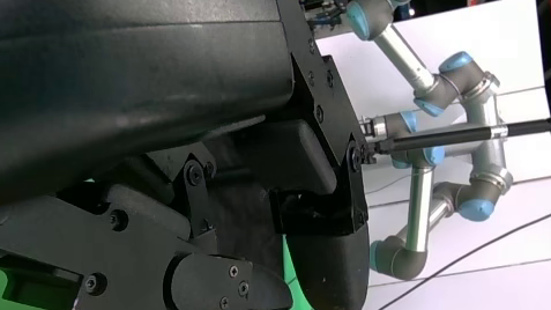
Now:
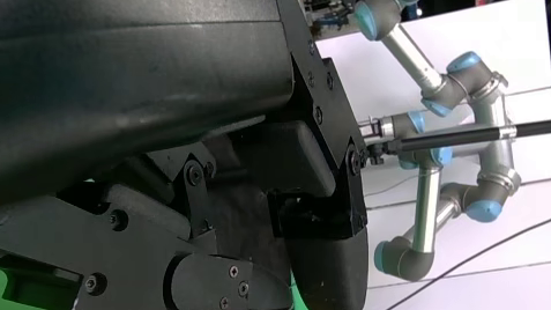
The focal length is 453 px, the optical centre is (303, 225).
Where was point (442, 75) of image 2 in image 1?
[435, 75]
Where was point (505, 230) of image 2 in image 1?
[497, 229]
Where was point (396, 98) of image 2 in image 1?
[389, 98]
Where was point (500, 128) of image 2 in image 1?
[492, 128]
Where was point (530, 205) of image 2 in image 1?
[522, 204]
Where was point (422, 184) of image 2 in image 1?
[415, 183]
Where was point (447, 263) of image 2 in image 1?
[440, 262]
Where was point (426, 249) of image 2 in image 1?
[419, 248]
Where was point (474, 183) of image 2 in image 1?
[466, 182]
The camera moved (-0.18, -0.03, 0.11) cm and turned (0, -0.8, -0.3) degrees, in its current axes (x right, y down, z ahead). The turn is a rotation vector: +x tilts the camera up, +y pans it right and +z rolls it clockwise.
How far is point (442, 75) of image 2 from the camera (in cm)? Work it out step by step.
In image 1: (435, 75)
Lens distortion: small
Without the rotation = (435, 75) rotated by (0, 0.8, 0.3) degrees = (443, 75)
Disparity in x = 443 - 442 = 1 px, too small to triangulate
Depth by eye ≈ 166.1 cm
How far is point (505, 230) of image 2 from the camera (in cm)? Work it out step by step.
In image 1: (497, 229)
Lens distortion: small
Without the rotation = (497, 229) rotated by (0, 0.8, 0.3) degrees = (505, 230)
Disparity in x = 505 - 505 = 0 px, too small to triangulate
Depth by eye ≈ 202.7 cm
